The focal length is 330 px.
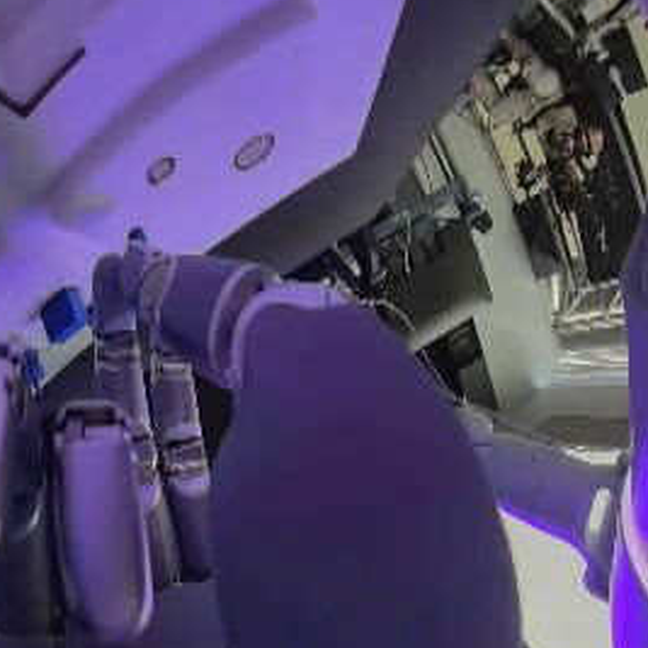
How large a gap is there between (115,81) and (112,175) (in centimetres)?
3.6

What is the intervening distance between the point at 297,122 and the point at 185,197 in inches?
2.49

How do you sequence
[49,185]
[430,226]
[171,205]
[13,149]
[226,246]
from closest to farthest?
1. [13,149]
2. [49,185]
3. [171,205]
4. [226,246]
5. [430,226]

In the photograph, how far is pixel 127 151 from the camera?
9.4 centimetres

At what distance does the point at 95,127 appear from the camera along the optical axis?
78mm

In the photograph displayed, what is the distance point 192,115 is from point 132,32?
0.04 metres

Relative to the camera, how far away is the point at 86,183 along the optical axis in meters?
0.09

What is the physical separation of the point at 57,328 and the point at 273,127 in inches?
5.22

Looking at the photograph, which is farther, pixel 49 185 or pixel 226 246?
pixel 226 246

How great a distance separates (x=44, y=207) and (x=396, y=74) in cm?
18.5

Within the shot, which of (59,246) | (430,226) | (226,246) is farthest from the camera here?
(430,226)

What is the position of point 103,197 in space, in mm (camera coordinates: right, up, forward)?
(-81, 42, 103)

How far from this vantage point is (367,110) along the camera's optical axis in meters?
0.19

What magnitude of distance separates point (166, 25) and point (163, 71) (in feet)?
0.04

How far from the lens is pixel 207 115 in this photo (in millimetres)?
108

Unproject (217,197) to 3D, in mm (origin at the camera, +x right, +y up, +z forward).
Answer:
(-56, 57, 170)

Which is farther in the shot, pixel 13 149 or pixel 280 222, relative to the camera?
pixel 280 222

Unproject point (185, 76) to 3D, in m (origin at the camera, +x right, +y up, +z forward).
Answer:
(-0.038, 0.063, 0.086)

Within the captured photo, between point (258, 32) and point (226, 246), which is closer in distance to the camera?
point (258, 32)

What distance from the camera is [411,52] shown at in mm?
161

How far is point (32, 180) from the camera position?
73 millimetres

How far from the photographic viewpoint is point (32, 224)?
8.5cm

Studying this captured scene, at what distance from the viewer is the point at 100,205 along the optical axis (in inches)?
4.18
